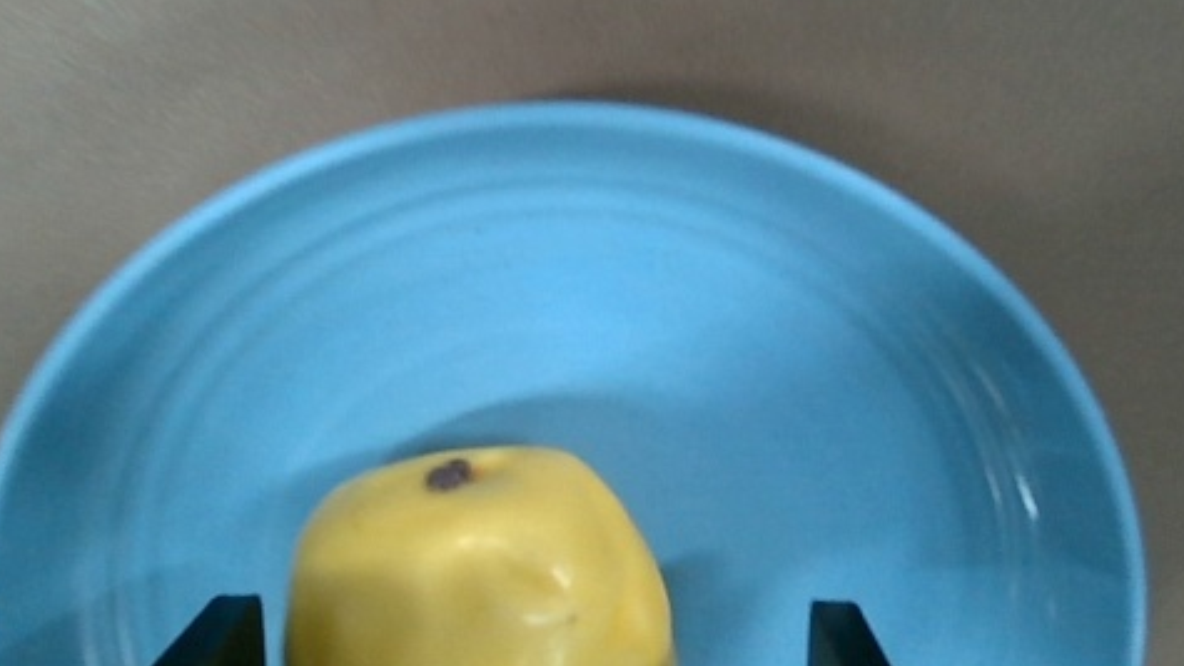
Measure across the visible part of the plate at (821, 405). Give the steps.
Physical span ≈ 19.0 cm
Edges: (34, 375), (1143, 576)
Span in pixels = √((1143 − 34)² + (576 − 375)²) = 1127 px
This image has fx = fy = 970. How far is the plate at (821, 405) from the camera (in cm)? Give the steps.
Distance from the camera = focal length × physical span ÷ span in pixels = 970 × 19.0 ÷ 1127 = 16.4 cm
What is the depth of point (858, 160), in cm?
17.2
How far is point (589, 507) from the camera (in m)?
0.152
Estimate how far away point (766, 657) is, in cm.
19.2
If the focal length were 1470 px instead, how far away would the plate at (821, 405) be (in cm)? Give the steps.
Distance from the camera = focal length × physical span ÷ span in pixels = 1470 × 19.0 ÷ 1127 = 24.8 cm
